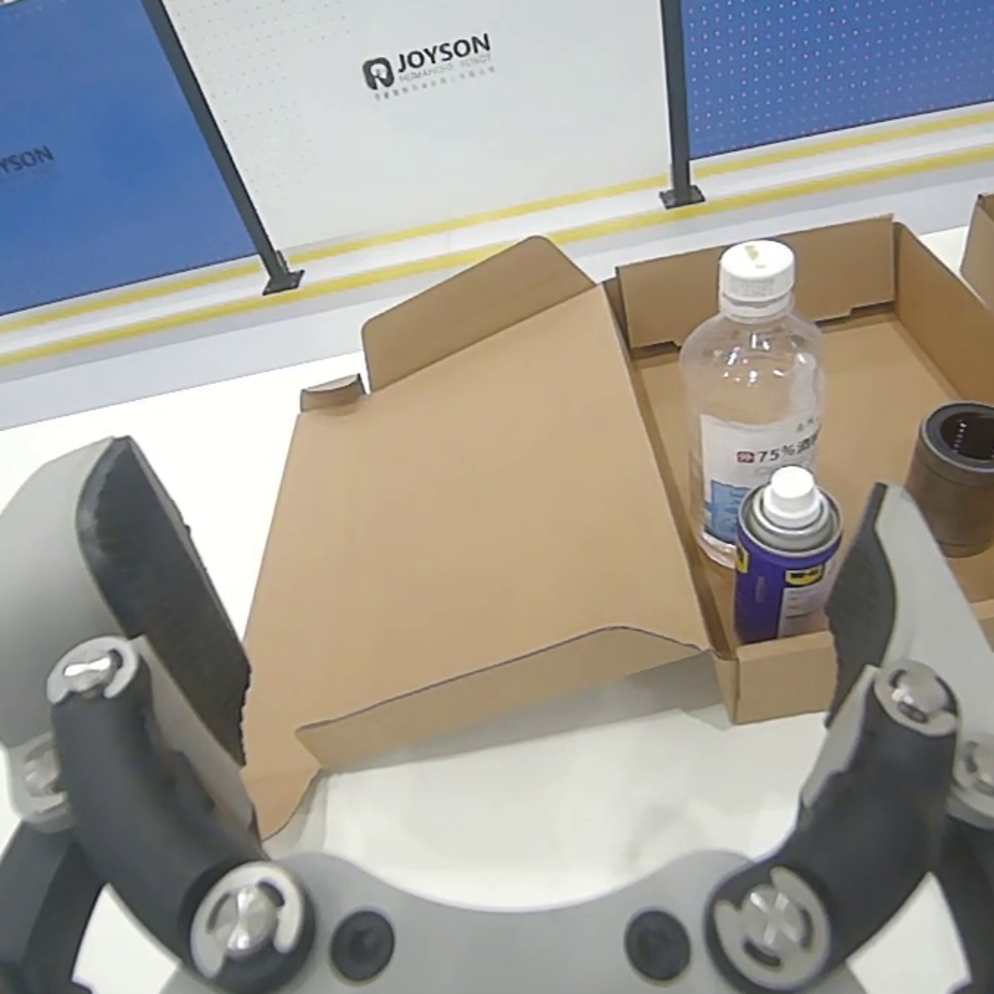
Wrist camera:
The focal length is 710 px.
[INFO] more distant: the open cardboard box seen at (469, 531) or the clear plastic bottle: the open cardboard box
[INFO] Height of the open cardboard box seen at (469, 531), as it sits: 8.8 cm
